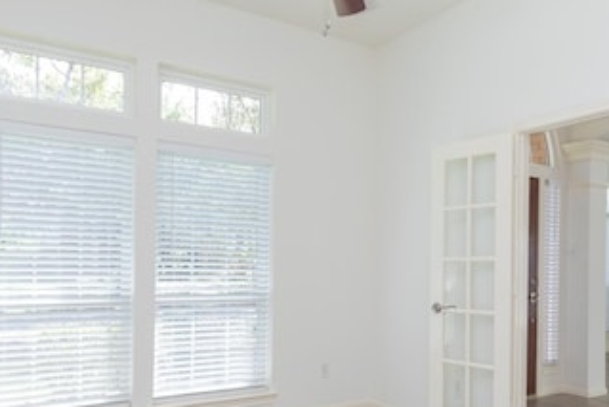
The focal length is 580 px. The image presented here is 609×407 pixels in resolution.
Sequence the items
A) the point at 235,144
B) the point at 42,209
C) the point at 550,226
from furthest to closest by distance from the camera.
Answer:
the point at 550,226
the point at 235,144
the point at 42,209

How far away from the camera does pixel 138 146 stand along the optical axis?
411cm

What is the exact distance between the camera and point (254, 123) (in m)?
4.68

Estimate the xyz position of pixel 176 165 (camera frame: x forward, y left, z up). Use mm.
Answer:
(4281, 910, 261)

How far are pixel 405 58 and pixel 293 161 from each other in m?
1.30

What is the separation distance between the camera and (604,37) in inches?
129

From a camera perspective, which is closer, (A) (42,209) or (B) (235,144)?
(A) (42,209)

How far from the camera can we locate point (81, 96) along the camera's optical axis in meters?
4.03

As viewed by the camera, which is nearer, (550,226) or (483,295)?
(483,295)

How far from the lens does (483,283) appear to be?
12.8 ft

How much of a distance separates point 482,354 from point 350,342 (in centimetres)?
134

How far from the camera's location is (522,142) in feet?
12.5

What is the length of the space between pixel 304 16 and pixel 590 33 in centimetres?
214

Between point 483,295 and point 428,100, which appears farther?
point 428,100

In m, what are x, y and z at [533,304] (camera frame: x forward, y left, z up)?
(5.57, -2.32, -1.02)

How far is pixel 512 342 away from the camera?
365 cm

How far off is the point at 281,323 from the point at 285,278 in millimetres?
370

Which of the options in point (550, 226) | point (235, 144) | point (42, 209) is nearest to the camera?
point (42, 209)

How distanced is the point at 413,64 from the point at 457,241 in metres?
1.59

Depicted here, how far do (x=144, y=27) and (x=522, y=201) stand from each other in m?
2.87

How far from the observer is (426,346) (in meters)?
4.43

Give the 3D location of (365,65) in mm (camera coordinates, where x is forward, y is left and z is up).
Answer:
(5216, -561, 1207)

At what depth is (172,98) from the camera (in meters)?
4.36
